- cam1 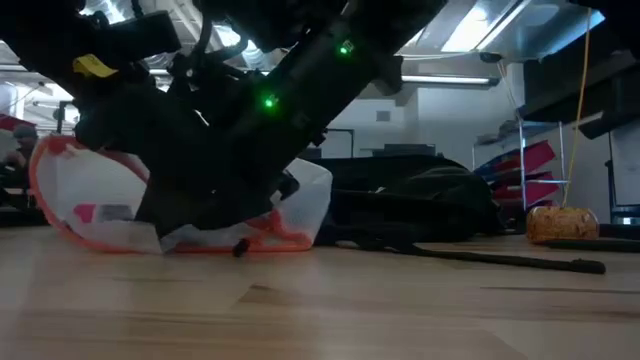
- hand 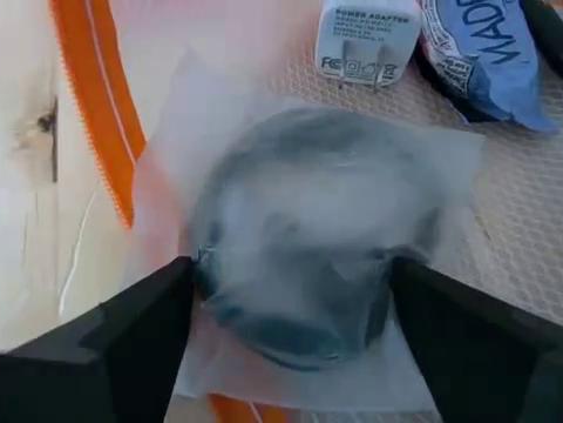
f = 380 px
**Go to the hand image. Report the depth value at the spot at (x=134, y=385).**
0.060 m.

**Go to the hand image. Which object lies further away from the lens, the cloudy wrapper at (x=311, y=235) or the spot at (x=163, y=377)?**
The cloudy wrapper at (x=311, y=235).

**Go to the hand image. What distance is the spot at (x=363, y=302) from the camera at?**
0.104 m.

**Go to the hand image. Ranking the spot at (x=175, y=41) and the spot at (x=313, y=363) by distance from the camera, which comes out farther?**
The spot at (x=175, y=41).

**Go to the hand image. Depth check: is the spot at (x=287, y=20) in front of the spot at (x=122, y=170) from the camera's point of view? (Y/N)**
N.

